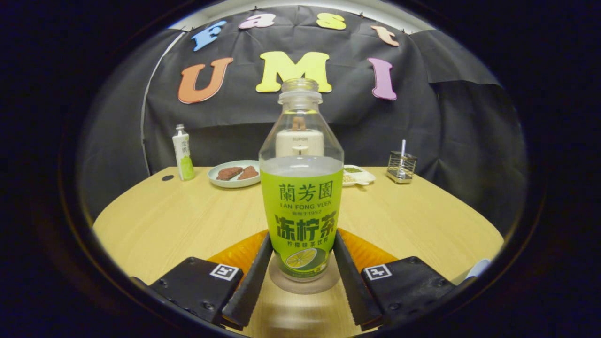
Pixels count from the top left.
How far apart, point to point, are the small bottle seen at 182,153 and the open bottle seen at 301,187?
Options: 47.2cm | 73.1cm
47.2cm
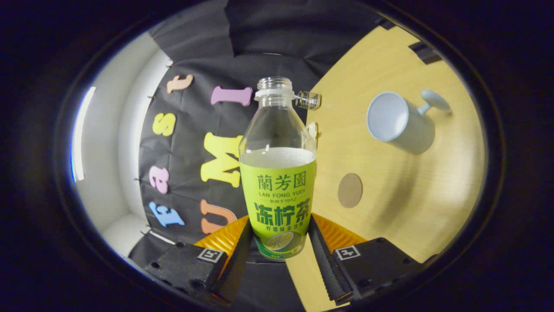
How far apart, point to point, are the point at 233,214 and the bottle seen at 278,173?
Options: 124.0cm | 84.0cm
84.0cm
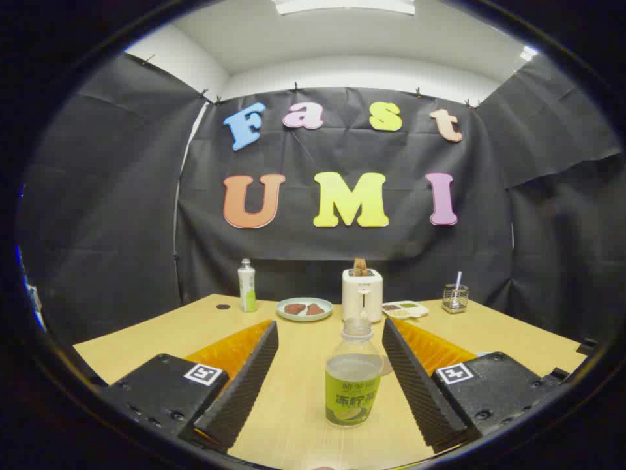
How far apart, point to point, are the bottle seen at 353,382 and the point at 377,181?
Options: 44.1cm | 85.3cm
85.3cm
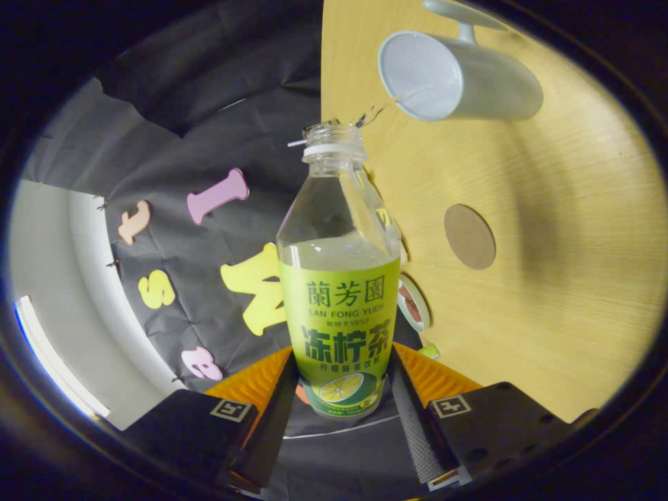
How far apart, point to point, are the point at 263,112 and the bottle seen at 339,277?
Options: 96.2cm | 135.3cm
96.2cm
